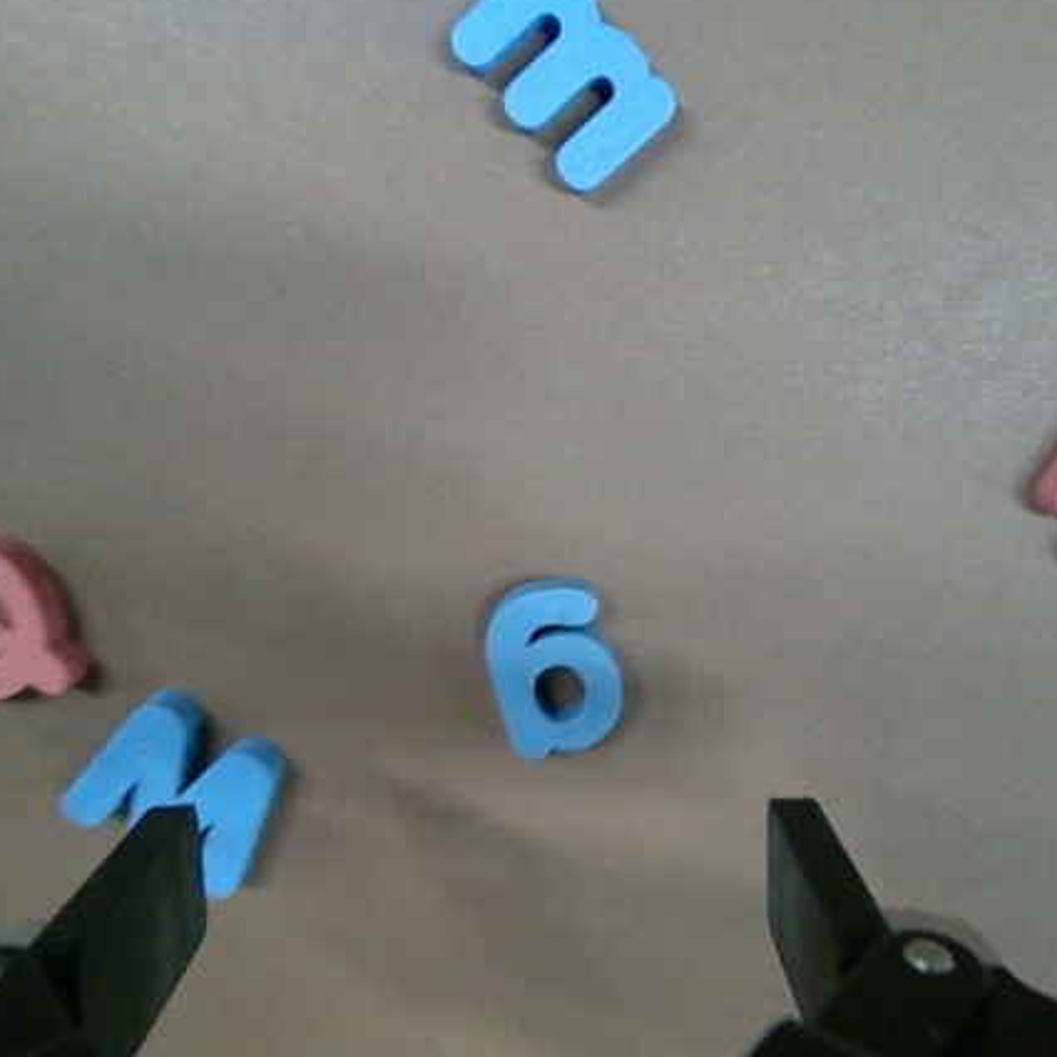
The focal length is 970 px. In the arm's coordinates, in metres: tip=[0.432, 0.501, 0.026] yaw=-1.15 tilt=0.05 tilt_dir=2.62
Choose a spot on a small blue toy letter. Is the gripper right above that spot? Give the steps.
Small blue toy letter: pixel (585, 55)
Where the gripper would land: (501, 742)
Offset right in the picture ≈ 0.018 m
Offset up in the picture ≈ 0.128 m
Picture right, in the arm's axes = (cos(yaw), sin(yaw)) = (cos(-1.15), sin(-1.15)) = (0.408, -0.913)
Picture up, in the arm's axes = (-sin(yaw), cos(yaw)) = (0.913, 0.408)
Move = offset right × picture right + offset up × picture up = 0.018 × (0.408, -0.913) + 0.128 × (0.913, 0.408) = (0.124, 0.036) m
Target = tip + move = (0.432, 0.501) + (0.124, 0.036) = (0.556, 0.537) m
Distance to move = √(0.124² + 0.036²) = 0.129 m
Lined up (within 0.02 m)? 0.129 ≥ 0.02, so no
